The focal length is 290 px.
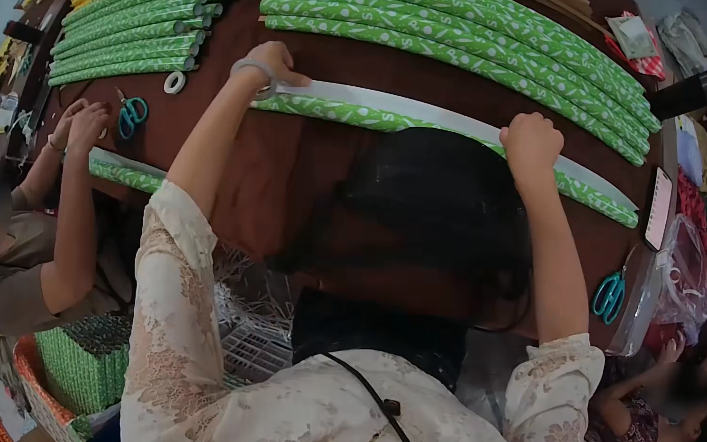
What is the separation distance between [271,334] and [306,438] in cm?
116.6

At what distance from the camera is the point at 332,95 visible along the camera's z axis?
0.38 m

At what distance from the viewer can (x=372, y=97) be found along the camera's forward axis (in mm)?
392

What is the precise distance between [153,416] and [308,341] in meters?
0.39

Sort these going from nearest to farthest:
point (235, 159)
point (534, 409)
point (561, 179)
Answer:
point (534, 409) → point (561, 179) → point (235, 159)

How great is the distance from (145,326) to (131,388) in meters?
0.06

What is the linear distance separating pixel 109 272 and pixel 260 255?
1.825 ft

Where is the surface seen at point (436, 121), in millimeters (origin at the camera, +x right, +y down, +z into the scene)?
(114, -137, 370)

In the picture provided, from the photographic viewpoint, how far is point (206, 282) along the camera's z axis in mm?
256

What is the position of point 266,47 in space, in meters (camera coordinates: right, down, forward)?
(-0.113, -0.237, 0.330)

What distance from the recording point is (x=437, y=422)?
0.22 metres

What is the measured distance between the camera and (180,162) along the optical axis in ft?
0.88

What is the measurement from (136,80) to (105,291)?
0.52m

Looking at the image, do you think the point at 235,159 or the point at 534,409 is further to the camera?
the point at 235,159

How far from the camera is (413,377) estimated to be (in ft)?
1.09

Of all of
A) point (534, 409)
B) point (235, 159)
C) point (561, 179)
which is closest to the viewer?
point (534, 409)

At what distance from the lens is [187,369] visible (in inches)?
6.83

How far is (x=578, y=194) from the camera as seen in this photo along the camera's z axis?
0.35 meters

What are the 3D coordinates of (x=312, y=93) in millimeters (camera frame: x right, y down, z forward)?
(-56, -183, 385)

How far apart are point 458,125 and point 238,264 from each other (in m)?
1.11

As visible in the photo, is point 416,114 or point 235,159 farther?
point 235,159

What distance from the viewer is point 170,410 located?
13.7 cm
